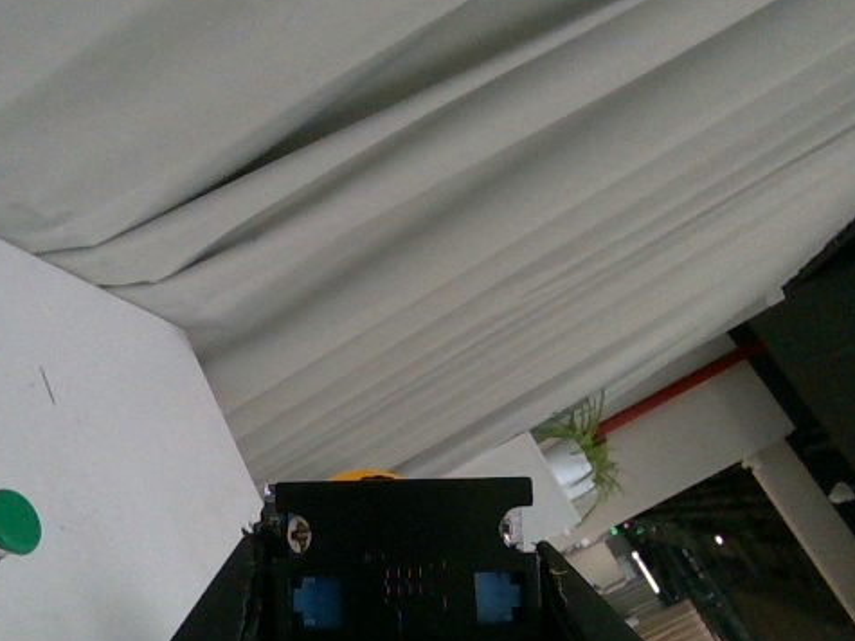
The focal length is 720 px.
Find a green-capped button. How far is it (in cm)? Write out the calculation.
Position in the image: (11, 524)
Endpoints: (11, 490), (11, 551)
Size in pixels = 551 − 490 = 61 px
Actual size ≈ 3.3 cm
Depth = focal length × actual size ÷ size in pixels = 720 × 3.3 ÷ 61 = 39.0 cm
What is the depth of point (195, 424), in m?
0.855
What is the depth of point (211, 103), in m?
0.595
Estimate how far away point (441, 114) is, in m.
0.751
